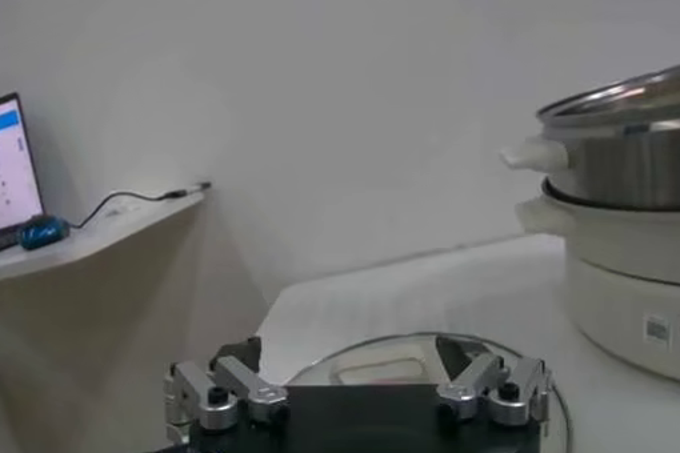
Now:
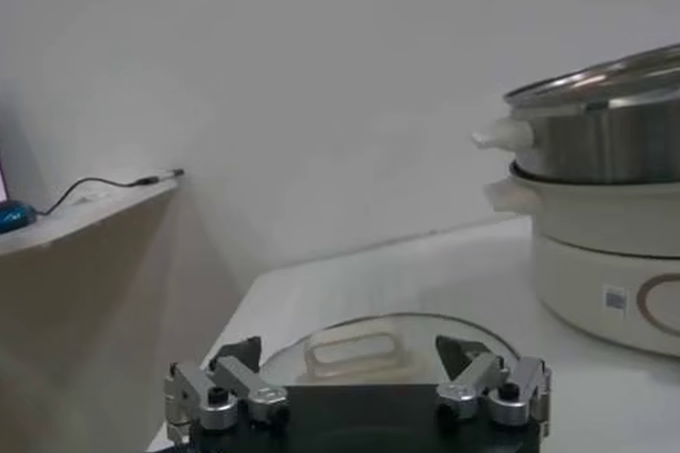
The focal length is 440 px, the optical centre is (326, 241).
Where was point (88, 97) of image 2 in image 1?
[120, 113]
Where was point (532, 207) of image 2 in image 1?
[566, 229]
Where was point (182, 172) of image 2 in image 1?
[209, 185]
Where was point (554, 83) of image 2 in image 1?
[589, 97]
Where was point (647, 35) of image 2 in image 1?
out of view
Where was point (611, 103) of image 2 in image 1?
[652, 126]
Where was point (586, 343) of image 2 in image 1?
[624, 372]
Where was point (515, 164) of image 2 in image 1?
[548, 182]
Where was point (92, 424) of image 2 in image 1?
[120, 431]
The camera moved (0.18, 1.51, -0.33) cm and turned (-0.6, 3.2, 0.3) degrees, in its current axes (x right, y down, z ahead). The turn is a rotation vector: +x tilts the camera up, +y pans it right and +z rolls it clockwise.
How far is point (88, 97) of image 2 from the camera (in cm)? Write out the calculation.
In image 1: (120, 113)
Lens distortion: small
Without the rotation = (120, 113) rotated by (0.6, -3.2, -0.3) degrees = (88, 105)
Disparity in y = 105 - 97 = 8 px, too small to triangulate
Estimated depth ≈ 76.7 cm
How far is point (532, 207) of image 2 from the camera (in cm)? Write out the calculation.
In image 1: (566, 229)
Lens distortion: small
Without the rotation = (566, 229) rotated by (0.6, -3.2, -0.3) degrees = (535, 224)
Disparity in y = 224 - 207 = 17 px
Pixels from centre = 224 - 241 = -17 px
Depth = (focal length × move down - pixels from centre × move ahead) / disparity = (440 × 1.51 - (-17) × (-0.33)) / 17 = (664.4 - 5.61) / 17 = 658.79 / 17 = 38.8 cm
